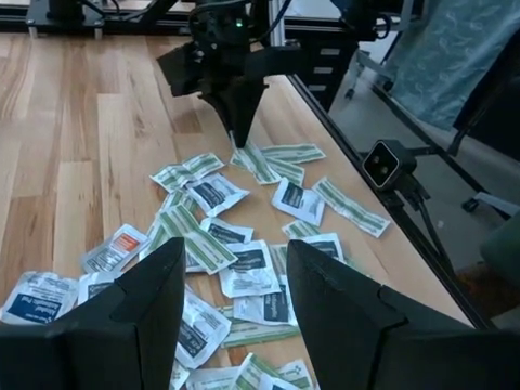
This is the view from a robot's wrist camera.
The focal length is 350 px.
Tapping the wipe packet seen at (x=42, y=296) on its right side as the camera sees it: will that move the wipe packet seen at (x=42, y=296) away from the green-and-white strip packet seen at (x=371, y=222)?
yes
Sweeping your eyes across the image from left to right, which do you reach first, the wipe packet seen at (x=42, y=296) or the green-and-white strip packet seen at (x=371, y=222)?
the wipe packet
